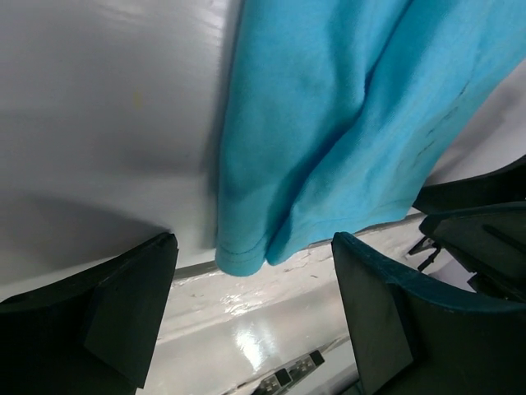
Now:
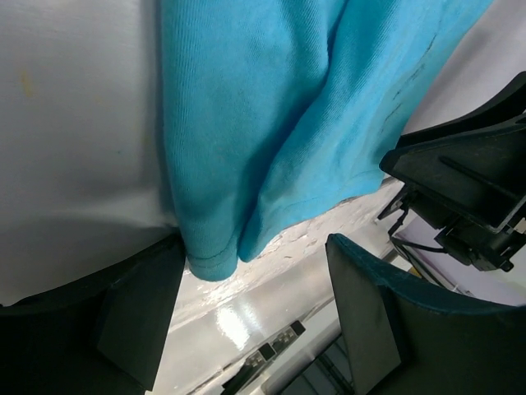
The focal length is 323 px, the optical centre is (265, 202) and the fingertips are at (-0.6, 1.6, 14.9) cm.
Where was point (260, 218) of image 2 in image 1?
[290, 227]
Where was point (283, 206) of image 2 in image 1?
[312, 221]
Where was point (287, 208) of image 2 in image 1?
[316, 224]
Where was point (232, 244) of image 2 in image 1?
[260, 245]
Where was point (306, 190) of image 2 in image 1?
[336, 209]
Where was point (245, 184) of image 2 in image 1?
[281, 195]
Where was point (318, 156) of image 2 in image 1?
[349, 178]
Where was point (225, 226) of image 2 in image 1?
[257, 228]
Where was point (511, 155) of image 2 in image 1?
out of view
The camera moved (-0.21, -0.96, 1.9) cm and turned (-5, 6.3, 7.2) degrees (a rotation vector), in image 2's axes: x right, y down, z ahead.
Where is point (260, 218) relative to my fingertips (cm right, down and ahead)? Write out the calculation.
Same point in image 1: (290, 227)
Lens distortion: small
Corrected for the turn = (290, 227) rotated by (5, -6.3, -7.2) degrees = (256, 198)
Parallax in y = 198 - 218 = -20 px
Pixels from centre = 198 - 202 = -4 px
Depth = (focal length * move down - pixels from centre * move ahead) / parallax = (323 * (-0.96) - (-4) * 1.9) / (-20) = (-310.08 - (-7.6)) / (-20) = -302.48 / (-20) = 15.1 cm
Right of the camera = (x - centre x) * depth / focal length = (260 - 265) * 15.1 / 323 = -0.2 cm
Down from the camera = (y - centre y) * depth / focal length = (218 - 202) * 15.1 / 323 = 0.7 cm
Offset = (right, down, depth) - fingertips = (-0.2, 0.7, 15.1) - (-0.6, 1.6, 14.9) = (0.4, -0.9, 0.2) cm
Is that point where the fingertips would close? maybe
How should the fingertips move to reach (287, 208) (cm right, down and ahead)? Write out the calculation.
Same point in image 1: (316, 224)
Lens distortion: small
Corrected for the turn = (316, 224) rotated by (5, -6.3, -7.2) degrees = (281, 191)
Parallax in y = 191 - 208 = -17 px
Pixels from centre = 191 - 202 = -11 px
Depth = (focal length * move down - pixels from centre * move ahead) / parallax = (323 * (-0.96) - (-11) * 1.9) / (-17) = (-310.08 - (-20.9)) / (-17) = -289.18 / (-17) = 17.0 cm
Right of the camera = (x - centre x) * depth / focal length = (287 - 265) * 17.0 / 323 = 1.2 cm
Down from the camera = (y - centre y) * depth / focal length = (208 - 202) * 17.0 / 323 = 0.3 cm
Offset = (right, down, depth) - fingertips = (1.2, 0.3, 17.0) - (-0.6, 1.6, 14.9) = (1.8, -1.3, 2.1) cm
Is that point where the fingertips would close? no
